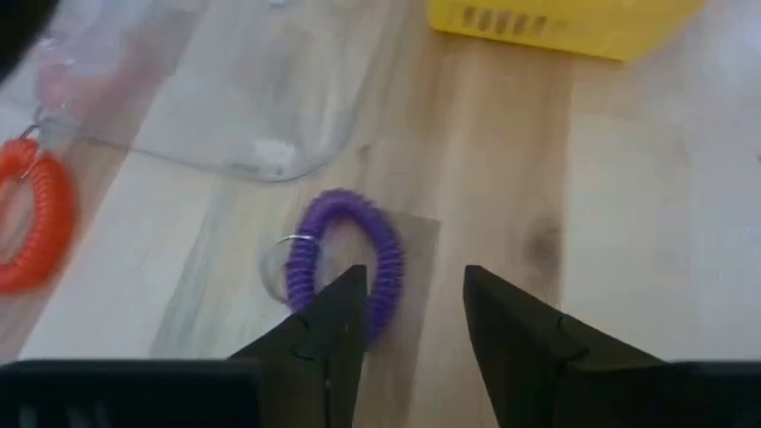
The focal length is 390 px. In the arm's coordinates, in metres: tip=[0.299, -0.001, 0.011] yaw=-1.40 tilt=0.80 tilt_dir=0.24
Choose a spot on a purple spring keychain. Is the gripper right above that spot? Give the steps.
Purple spring keychain: at (346, 255)
Spot straight below the gripper: (418, 304)
Offset right in the image ≈ -0.025 m
Offset up in the image ≈ 0.018 m
Image right, in the arm's axes = (cos(yaw), sin(yaw)) = (cos(-1.40), sin(-1.40)) = (0.170, -0.985)
Image up, in the arm's axes = (-sin(yaw), cos(yaw)) = (0.985, 0.170)
Move = offset right · image right + offset up · image up = -0.025 · (0.170, -0.985) + 0.018 · (0.985, 0.170) = (0.013, 0.028) m
Target = tip + move = (0.299, -0.001) + (0.013, 0.028) = (0.312, 0.027) m
Length of the move = √(0.013² + 0.028²) = 0.031 m
Lined up (within 0.02 m)? 0.031 ≥ 0.02, so no
